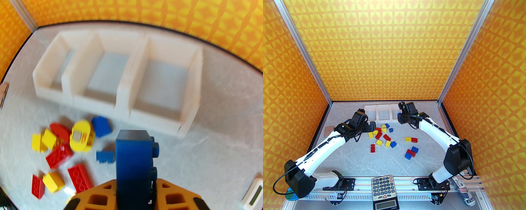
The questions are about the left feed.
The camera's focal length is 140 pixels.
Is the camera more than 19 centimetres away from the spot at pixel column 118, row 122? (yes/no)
yes
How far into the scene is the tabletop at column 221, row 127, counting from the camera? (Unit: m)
0.256 metres
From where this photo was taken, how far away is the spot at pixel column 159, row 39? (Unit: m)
0.245 metres
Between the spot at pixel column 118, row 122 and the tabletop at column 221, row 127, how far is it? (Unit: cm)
22.7 centimetres
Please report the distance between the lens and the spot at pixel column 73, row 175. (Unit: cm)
23.5 centimetres
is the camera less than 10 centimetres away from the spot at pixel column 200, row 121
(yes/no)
no
